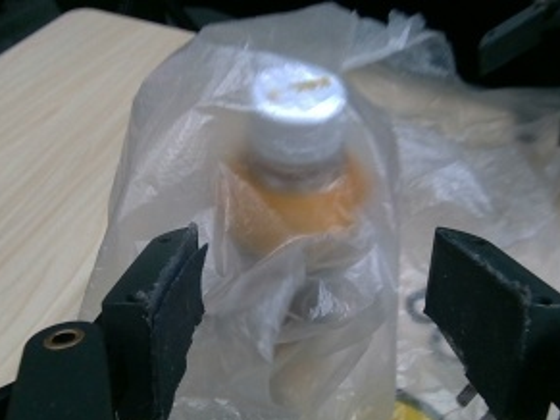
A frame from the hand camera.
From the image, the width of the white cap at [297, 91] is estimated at 26 millimeters.
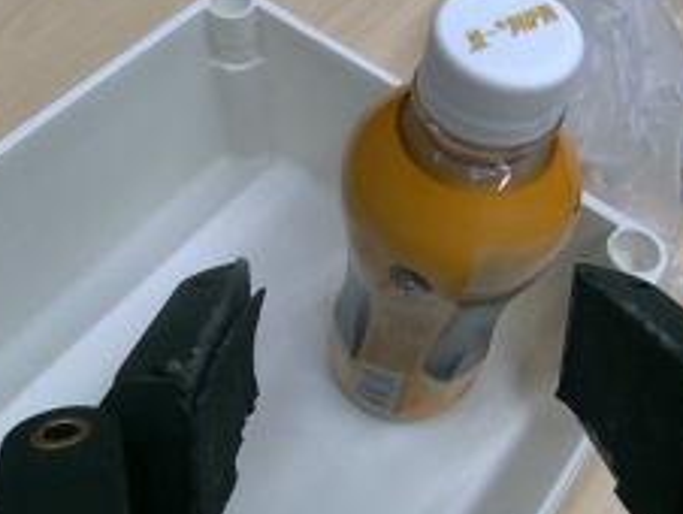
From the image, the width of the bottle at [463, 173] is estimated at 53 millimeters.
